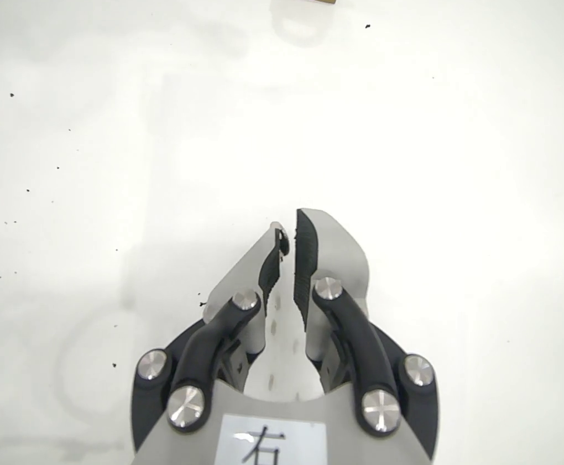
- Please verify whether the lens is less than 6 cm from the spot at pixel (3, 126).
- No
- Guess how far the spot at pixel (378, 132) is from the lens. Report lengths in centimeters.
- 16.7 cm
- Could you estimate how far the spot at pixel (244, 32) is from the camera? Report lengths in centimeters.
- 16.5 cm
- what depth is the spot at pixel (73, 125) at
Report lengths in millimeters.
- 148 mm
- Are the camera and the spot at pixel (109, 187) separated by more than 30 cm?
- No
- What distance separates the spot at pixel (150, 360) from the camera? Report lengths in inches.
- 2.8 in
